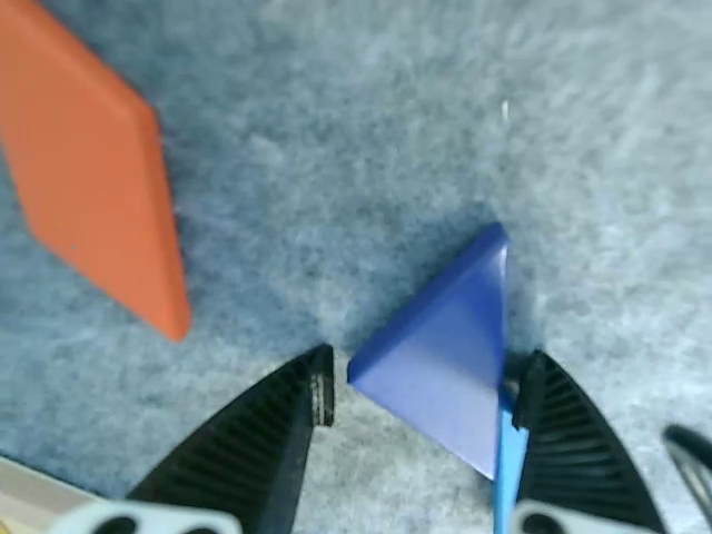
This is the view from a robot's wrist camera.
For this image, is the blue triangle near column 445, row 334 less than 20 cm away from the camera? yes
Out of the spot at pixel column 3, row 433 and the grey table near column 367, row 134, which is closer in? grey table near column 367, row 134
What's the range from the camera to the spot at pixel column 554, row 363, in cm? No need to be exact. 11
Need depth of the spot at pixel column 542, row 335 from the camera. Use cm. No need to be exact. 12
What's the depth to the spot at pixel column 221, row 193, in cm? No need to be exact. 10
